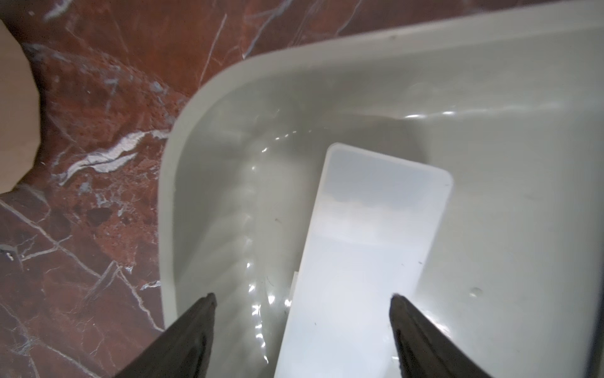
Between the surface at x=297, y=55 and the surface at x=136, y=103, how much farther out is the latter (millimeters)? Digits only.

83

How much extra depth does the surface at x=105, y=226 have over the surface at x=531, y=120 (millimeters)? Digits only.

66

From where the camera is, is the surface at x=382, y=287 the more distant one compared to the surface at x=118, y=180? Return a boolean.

False

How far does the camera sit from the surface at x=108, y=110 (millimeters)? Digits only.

169

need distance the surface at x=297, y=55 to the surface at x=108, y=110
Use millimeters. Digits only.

176

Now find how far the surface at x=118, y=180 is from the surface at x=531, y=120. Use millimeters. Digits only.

290

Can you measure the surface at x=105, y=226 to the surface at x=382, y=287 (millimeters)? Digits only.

229

